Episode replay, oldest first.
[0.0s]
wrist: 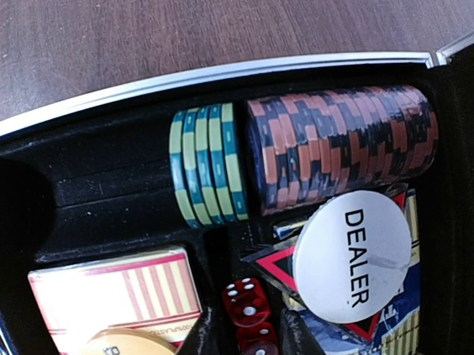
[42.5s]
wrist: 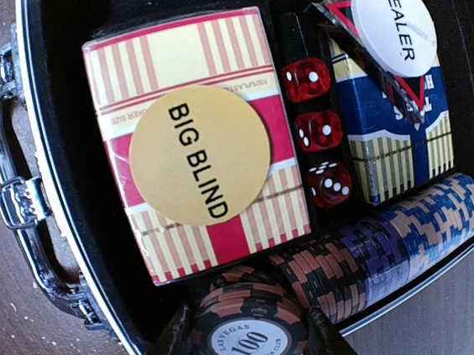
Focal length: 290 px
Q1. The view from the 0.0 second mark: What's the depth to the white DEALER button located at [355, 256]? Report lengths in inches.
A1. About 3 inches from the camera.

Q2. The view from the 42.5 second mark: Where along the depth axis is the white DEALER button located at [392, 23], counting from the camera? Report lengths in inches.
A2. The white DEALER button located at [392, 23] sits about 4 inches away.

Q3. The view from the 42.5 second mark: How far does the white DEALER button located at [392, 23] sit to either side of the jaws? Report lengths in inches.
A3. It comes to 2 inches right.

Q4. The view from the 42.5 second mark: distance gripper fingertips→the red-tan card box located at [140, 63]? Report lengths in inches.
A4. Roughly 4 inches.

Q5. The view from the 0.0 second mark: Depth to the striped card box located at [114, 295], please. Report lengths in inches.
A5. It's about 3 inches away.

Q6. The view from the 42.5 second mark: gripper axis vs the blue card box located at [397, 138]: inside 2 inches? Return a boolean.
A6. False

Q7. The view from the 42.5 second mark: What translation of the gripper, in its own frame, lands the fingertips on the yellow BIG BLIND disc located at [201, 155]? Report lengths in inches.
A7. 1 inch left, 2 inches up and 1 inch forward, gripper frame.

